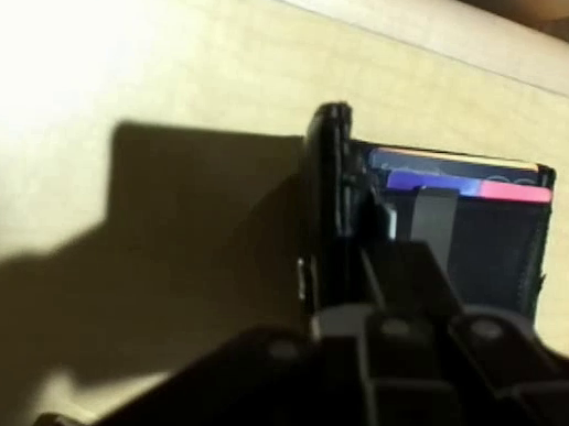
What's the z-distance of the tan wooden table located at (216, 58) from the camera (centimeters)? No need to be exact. 27 cm, roughly.
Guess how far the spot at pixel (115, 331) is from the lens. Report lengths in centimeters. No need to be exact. Its depth is about 27 cm.
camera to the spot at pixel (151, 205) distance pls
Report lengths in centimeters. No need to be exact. Estimated at 26 cm.
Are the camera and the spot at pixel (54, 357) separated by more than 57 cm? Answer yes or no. no
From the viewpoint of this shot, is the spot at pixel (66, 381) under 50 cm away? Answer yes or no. yes
